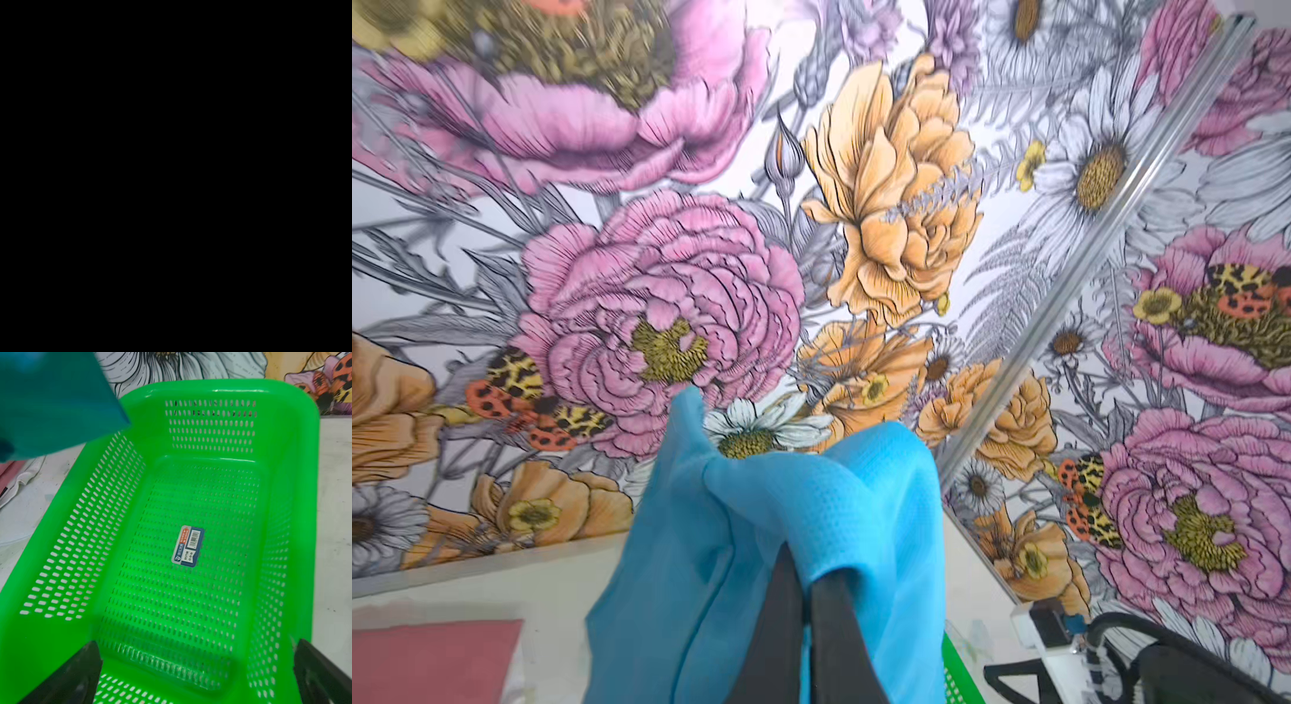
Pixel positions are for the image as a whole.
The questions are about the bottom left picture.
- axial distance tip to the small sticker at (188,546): 7.2 inches
